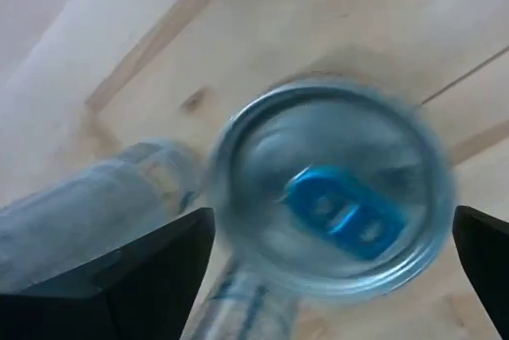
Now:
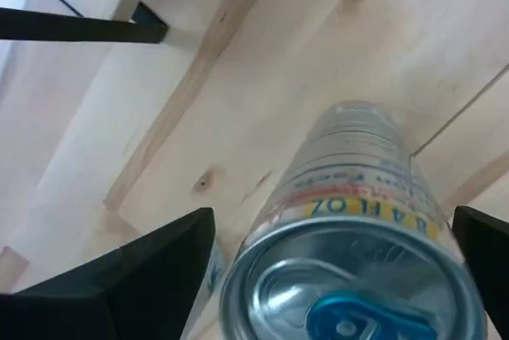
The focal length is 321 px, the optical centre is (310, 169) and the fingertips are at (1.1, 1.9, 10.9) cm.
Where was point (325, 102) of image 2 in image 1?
[331, 44]
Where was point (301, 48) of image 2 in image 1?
out of view
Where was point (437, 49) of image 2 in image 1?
[447, 16]
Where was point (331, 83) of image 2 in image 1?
[340, 25]
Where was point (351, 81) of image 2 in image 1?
[359, 29]
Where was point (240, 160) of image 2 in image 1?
[235, 85]
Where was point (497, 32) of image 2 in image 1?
out of view
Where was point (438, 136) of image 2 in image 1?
[436, 97]
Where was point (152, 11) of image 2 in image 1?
out of view
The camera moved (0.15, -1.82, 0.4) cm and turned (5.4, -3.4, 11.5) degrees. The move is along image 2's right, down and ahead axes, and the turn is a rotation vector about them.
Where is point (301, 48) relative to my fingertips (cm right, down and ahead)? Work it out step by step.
Match in image 1: out of view, so can't triangulate
Depth by eye ≈ 17.3 cm
Right of the camera = (x - centre x) * depth / focal length = (301 - 310) * 17.3 / 321 = -0.5 cm
Down from the camera = (y - centre y) * depth / focal length = (48 - 169) * 17.3 / 321 = -6.5 cm
From the fingertips = (right, down, depth) - fingertips = (-0.5, -6.5, 17.3) - (1.1, 1.9, 10.9) = (-1.6, -8.4, 6.4) cm
Between the fingers? no
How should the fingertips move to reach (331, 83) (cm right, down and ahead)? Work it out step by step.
Match in image 1: (340, 25)
Lens distortion: small
Corrected for the turn = (340, 25) rotated by (-5.4, 3.4, -11.5) degrees = (332, 54)
Shift in y = 54 - 83 = -29 px
Pixels from centre = 54 - 169 = -115 px
Depth = (focal length * move down - pixels from centre * move ahead) / shift = (321 * (-1.82) - (-115) * 0.4) / (-29) = (-584.22 - (-46)) / (-29) = -538.22 / (-29) = 18.6 cm
Right of the camera = (x - centre x) * depth / focal length = (331 - 310) * 18.6 / 321 = 1.2 cm
Down from the camera = (y - centre y) * depth / focal length = (83 - 169) * 18.6 / 321 = -5.0 cm
From the fingertips = (right, down, depth) - fingertips = (1.2, -5.0, 18.6) - (1.1, 1.9, 10.9) = (0.1, -6.9, 7.7) cm
Between the fingers? no
